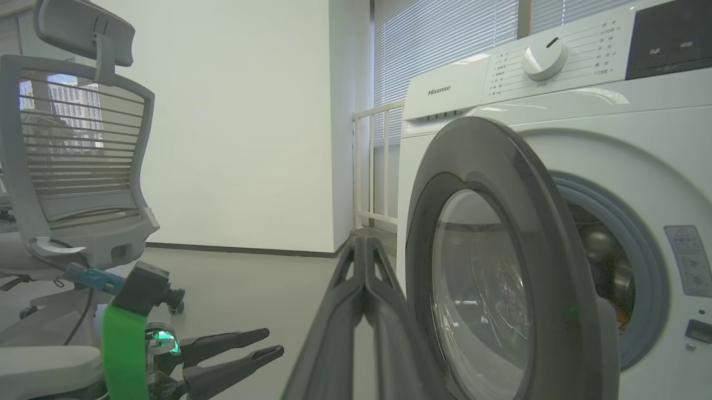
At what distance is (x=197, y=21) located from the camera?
1597mm

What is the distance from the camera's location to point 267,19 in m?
1.581

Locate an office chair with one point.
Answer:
[72, 166]

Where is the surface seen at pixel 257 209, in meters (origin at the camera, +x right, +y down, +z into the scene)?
(-0.631, 0.066, 1.767)

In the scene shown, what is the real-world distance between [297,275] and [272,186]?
0.603 m

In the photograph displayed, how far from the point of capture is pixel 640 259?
0.309m

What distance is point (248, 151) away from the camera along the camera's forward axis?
1731 mm

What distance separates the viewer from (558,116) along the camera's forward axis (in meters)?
0.362

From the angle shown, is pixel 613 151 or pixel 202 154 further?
pixel 202 154

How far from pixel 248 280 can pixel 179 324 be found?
0.422 metres

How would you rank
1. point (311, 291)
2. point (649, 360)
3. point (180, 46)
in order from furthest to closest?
point (180, 46)
point (311, 291)
point (649, 360)

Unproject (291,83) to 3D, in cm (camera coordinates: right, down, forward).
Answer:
(-40.5, -74.0, 173.2)

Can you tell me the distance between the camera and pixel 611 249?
0.344 meters

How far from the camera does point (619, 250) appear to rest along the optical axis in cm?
33.6

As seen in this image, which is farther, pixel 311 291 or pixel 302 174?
pixel 302 174

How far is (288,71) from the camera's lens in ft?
5.546

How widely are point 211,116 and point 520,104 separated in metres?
1.773

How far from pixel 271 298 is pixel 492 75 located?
3.930 ft
